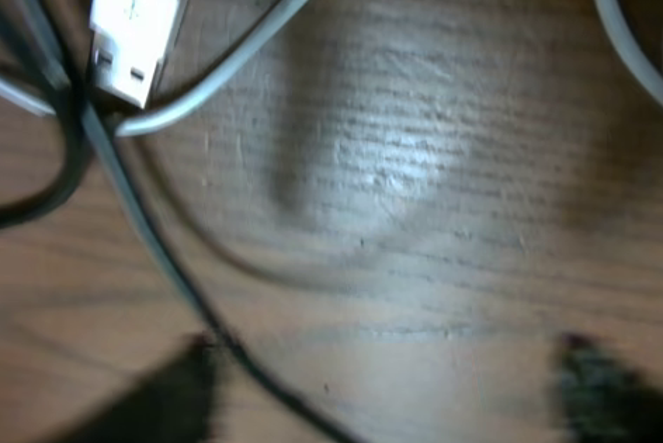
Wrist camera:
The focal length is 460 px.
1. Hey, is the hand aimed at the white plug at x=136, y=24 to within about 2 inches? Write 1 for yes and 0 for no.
0
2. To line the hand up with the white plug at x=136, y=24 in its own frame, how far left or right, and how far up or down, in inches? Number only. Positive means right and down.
[-1.8, -2.7]
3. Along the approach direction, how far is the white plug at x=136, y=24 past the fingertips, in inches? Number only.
0.8
